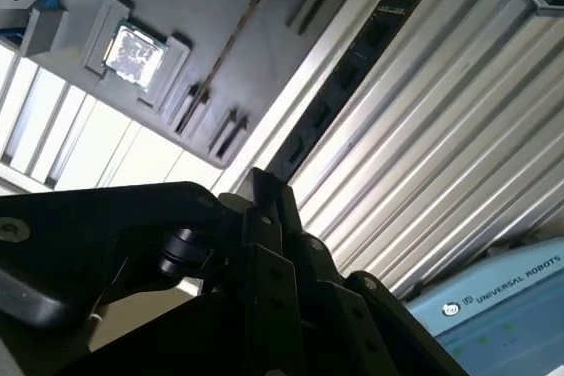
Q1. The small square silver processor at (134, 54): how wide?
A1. I'd put it at 3.5 centimeters.

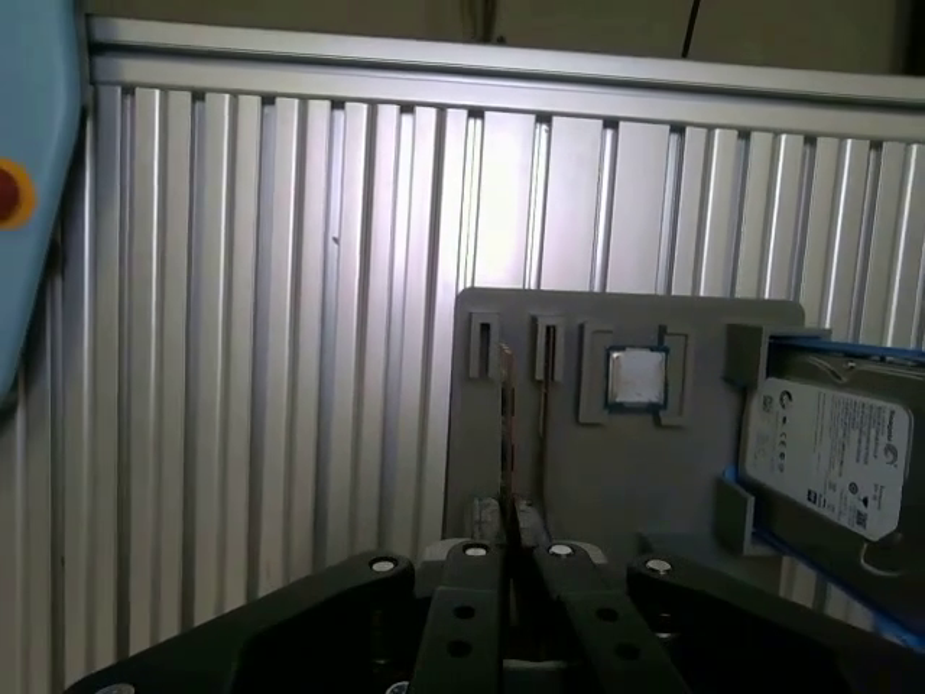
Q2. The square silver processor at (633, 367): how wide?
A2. I'd put it at 3.3 centimeters.

